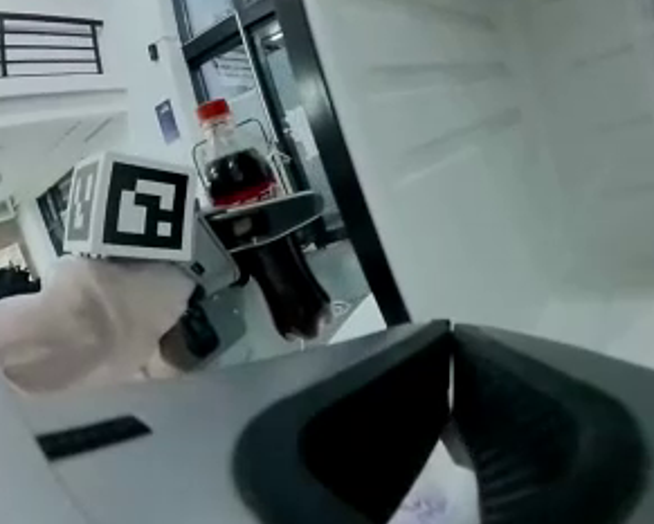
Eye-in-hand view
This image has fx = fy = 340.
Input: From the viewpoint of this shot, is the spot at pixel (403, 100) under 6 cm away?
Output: No.
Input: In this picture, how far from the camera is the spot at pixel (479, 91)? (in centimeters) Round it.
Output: Around 19 cm.
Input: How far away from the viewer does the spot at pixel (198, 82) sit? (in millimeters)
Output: Around 3761 mm.
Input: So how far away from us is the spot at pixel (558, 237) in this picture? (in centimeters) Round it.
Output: Around 26 cm.
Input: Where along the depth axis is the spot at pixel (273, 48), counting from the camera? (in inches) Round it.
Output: Around 127 in.
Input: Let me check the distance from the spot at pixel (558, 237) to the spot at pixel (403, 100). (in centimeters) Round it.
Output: Around 21 cm.
